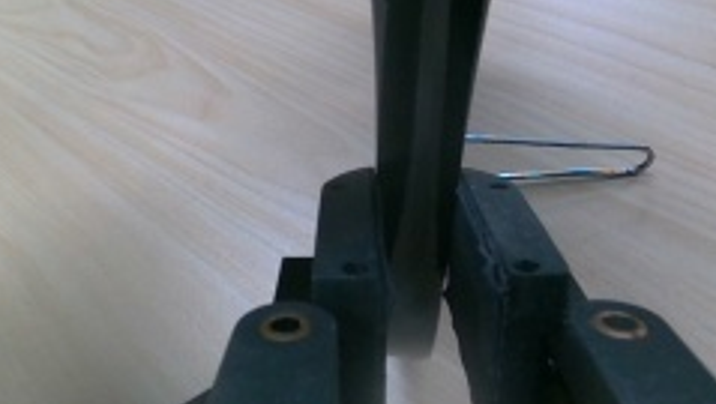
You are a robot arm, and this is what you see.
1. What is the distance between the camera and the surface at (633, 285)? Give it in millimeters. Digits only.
197
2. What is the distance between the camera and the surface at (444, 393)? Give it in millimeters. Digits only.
187
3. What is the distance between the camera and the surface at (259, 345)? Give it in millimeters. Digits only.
67
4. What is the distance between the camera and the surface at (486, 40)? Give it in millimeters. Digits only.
285
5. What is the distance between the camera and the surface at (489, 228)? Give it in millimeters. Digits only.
85
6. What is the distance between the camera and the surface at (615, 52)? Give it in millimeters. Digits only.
264
